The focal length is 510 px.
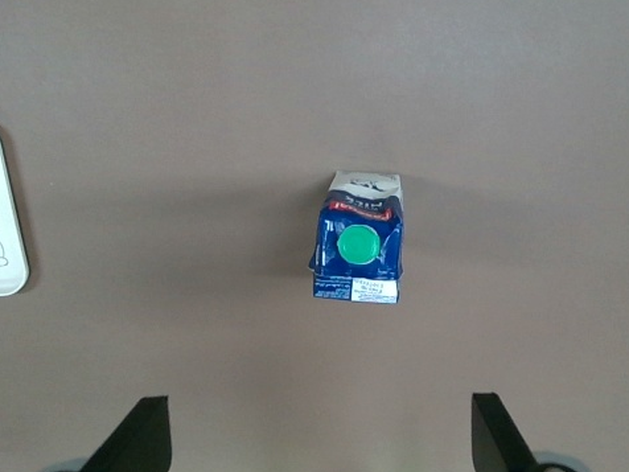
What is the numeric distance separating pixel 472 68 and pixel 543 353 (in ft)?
1.196

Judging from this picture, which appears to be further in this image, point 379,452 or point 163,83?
point 379,452

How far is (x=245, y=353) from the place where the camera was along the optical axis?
2.213ft

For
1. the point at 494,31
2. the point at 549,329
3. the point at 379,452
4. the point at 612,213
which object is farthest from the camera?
the point at 379,452

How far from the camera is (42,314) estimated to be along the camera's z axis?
690 mm

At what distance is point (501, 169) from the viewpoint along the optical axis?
58.1 cm

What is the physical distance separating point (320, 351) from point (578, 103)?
0.430 meters

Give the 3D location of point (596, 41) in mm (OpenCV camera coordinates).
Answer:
(313, -216, 535)

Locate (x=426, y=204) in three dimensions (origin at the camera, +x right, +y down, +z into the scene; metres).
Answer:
(0.133, -0.038, 0.601)

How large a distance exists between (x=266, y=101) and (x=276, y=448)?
0.458m

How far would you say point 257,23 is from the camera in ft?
1.875

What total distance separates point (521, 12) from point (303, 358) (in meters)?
0.489

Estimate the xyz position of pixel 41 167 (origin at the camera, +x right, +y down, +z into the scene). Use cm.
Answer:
(-33.0, -8.4, 64.1)

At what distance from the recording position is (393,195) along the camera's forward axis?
1.635ft

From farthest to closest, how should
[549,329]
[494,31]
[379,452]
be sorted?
[379,452]
[549,329]
[494,31]

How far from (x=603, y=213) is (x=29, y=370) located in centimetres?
76.1

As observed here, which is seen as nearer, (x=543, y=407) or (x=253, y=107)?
(x=253, y=107)

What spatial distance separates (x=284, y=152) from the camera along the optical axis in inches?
23.79

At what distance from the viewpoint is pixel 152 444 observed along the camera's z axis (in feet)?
0.470

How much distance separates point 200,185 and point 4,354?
0.359 m

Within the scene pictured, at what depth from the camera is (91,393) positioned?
71.3 cm

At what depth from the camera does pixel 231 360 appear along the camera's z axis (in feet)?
2.227
